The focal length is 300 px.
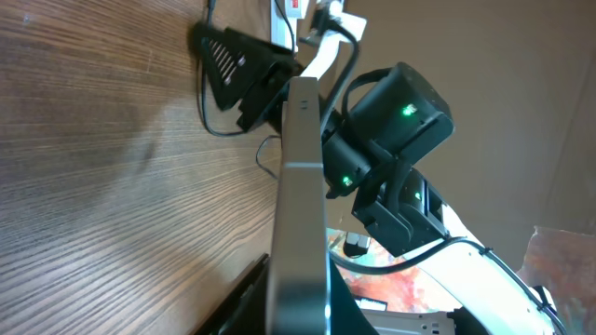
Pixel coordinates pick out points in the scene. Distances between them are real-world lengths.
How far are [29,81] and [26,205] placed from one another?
0.240 feet

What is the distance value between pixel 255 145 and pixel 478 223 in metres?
0.741

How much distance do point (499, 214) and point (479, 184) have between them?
0.343ft

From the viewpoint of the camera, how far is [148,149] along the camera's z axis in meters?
0.265

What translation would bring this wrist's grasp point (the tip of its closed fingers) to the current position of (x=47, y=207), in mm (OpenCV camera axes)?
(-160, -9, 96)

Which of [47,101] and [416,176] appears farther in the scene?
[416,176]

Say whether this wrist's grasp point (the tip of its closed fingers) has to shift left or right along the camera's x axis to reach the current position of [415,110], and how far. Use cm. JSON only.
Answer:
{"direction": "right", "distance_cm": 9.3}

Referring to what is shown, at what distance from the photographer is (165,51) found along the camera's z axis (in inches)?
10.18

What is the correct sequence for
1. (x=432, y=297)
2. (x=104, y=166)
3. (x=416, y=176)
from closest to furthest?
(x=104, y=166) → (x=416, y=176) → (x=432, y=297)

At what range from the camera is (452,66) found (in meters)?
0.827

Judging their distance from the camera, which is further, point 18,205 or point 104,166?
point 104,166

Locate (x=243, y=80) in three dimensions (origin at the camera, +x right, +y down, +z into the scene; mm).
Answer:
(-47, -74, 255)

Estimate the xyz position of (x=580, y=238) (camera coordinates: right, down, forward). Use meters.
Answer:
(1.929, 0.483, 2.044)

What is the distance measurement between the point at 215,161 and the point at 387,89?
0.226 metres

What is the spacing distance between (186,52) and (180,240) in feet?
0.660

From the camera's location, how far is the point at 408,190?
0.282m

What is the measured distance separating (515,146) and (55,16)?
3.190ft

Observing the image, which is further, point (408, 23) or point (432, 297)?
point (432, 297)

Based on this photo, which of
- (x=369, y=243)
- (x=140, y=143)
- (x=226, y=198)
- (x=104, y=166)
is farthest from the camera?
(x=369, y=243)

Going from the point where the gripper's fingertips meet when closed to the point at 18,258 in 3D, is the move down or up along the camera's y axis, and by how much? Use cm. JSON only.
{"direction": "down", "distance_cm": 2.1}

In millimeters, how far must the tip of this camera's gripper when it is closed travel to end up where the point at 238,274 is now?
481

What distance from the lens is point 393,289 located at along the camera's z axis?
236.9 cm

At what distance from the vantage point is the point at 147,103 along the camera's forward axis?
25.3 centimetres

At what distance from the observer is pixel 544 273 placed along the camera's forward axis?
212.6cm

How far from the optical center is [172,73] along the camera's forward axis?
0.894ft

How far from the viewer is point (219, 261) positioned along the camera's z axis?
1.476 ft

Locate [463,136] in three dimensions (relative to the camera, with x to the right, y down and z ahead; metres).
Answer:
(0.465, -0.090, 0.848)
